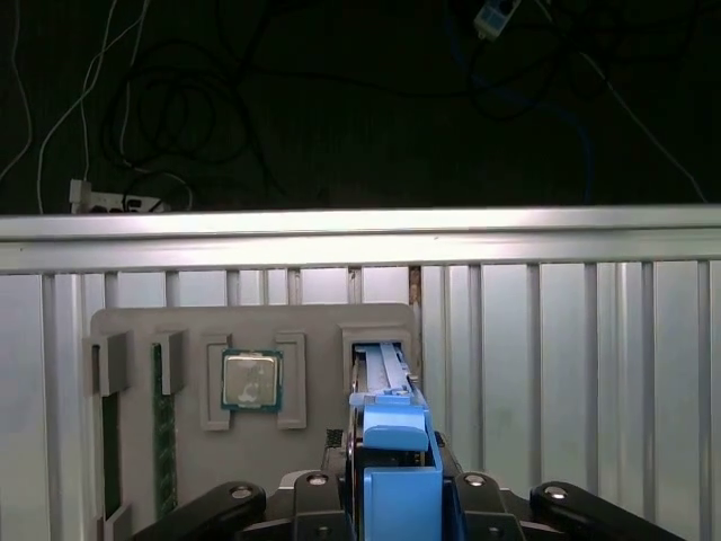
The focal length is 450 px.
If the disk were mistakenly moved to exactly where the processor is, would it shift to the right or left?

left

In this frame rotated by 180 degrees, is the processor to the left or right of the disk?

right

If the processor and the disk were towed in a line straight toward the camera, would the disk be in front?

yes

